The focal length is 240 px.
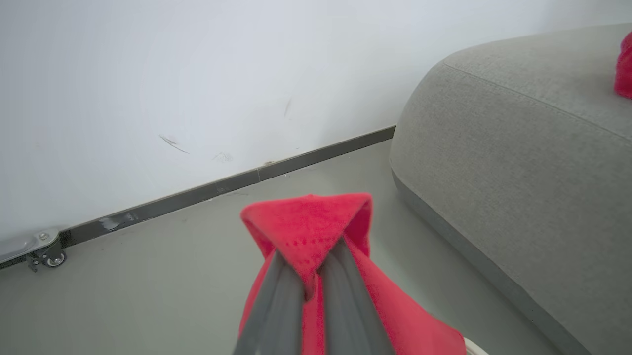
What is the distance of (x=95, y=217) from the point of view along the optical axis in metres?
0.554

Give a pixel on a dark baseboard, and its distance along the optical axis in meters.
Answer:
(257, 174), 0.690 meters

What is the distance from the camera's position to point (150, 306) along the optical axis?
456mm

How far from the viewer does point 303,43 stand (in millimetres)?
525

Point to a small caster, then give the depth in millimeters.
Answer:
[52,259], 501 millimeters

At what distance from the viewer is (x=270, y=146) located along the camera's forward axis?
655mm

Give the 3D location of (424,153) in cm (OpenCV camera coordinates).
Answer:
(19.8, -6.4, 43.6)

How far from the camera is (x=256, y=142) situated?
0.629 metres

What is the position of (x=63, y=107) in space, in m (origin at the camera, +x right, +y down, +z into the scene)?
(-0.456, -0.148, 0.406)

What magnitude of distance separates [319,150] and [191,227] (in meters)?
0.413

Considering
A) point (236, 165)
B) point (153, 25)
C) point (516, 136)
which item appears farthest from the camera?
point (236, 165)

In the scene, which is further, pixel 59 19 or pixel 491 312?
pixel 491 312

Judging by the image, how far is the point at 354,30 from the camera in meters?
0.553

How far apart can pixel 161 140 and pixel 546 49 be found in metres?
0.719

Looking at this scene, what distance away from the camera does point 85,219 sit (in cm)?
54.6

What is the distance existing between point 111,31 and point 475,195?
647mm

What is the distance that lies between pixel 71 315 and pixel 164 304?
0.611 feet

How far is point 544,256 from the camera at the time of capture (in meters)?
0.299

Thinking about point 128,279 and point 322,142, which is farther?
point 322,142
